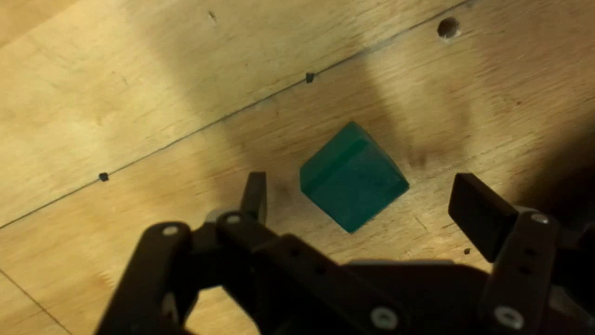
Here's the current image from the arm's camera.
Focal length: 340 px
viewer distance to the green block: 6.1 inches.
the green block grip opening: 1.6 inches.
